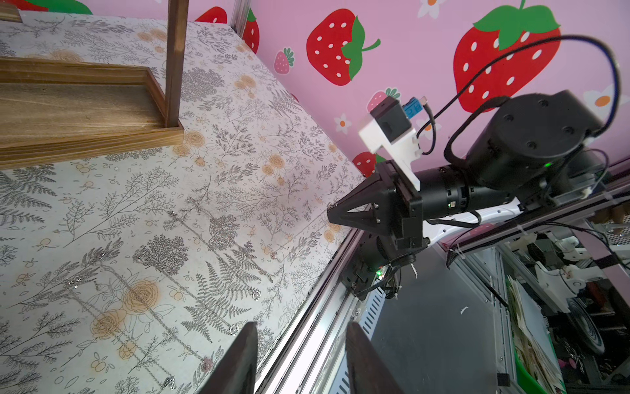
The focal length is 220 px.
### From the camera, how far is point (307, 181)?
53.8 centimeters

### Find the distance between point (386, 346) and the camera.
43.1 centimeters

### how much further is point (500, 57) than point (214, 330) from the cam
15.2 centimeters

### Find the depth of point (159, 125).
41.3 centimeters

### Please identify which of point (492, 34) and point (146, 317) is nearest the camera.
Point (146, 317)

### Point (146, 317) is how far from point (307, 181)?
37.9 centimeters

